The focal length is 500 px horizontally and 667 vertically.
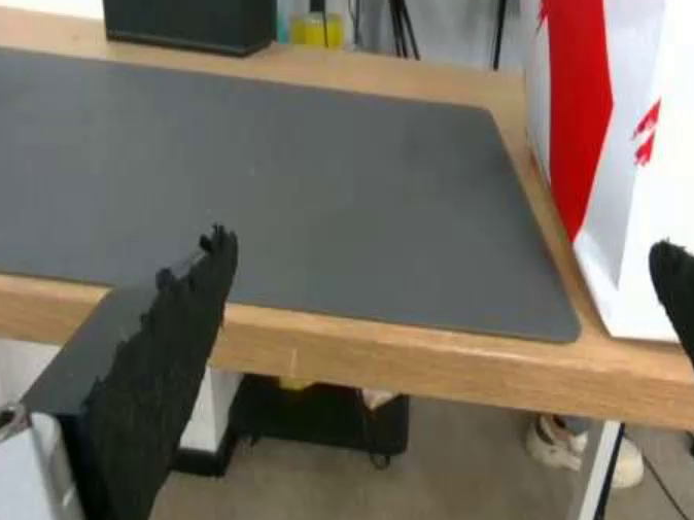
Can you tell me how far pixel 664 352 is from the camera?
217 mm

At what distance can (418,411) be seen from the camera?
1.41 m

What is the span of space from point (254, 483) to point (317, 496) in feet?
0.50

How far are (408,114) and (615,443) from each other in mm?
741

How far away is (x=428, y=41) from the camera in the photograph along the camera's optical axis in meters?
2.89

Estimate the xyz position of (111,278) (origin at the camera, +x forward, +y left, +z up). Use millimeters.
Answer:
(269, 118, -7)

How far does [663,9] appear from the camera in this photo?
0.612 ft

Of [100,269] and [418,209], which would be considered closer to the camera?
[100,269]

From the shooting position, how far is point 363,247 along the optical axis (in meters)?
0.30

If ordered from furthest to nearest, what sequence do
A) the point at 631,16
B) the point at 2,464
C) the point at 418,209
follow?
the point at 418,209 → the point at 631,16 → the point at 2,464

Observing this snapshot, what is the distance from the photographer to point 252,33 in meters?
0.75

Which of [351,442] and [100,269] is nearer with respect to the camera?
[100,269]

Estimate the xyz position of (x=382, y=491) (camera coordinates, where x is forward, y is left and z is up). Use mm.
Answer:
(1211, -88, -417)

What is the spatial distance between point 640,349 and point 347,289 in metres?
0.14

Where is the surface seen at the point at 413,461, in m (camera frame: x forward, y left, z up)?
(1.281, -0.173, -0.387)

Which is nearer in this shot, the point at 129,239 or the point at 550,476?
the point at 129,239

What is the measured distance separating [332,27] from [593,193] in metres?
0.94

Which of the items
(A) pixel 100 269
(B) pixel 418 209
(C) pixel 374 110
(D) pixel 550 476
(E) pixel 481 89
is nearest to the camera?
(A) pixel 100 269

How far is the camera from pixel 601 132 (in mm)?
227

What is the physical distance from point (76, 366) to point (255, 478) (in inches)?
48.12

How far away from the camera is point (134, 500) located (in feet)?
0.29

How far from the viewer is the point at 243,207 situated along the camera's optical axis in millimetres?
335

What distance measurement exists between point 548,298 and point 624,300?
4.2cm
